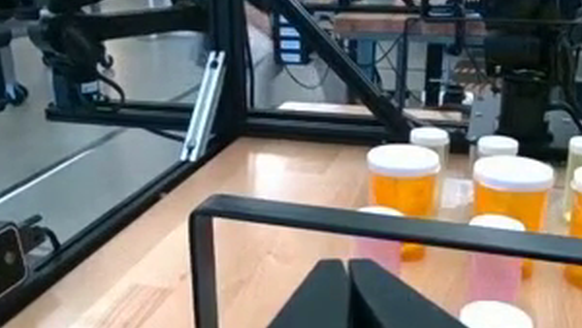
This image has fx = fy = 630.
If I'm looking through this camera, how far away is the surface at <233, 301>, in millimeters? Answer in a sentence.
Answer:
The distance between the lens and the surface at <233, 301> is 443 mm.
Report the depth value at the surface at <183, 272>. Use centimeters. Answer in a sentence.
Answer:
The estimated depth of the surface at <183, 272> from the camera is 49 cm.
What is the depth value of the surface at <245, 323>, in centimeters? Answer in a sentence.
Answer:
The depth of the surface at <245, 323> is 42 cm.
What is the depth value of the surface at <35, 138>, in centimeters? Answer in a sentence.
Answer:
The camera is separated from the surface at <35, 138> by 358 cm.
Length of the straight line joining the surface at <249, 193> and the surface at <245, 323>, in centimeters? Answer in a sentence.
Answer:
Taking depth into account, the surface at <249, 193> and the surface at <245, 323> are 23 cm apart.
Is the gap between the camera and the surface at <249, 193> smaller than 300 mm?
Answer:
no
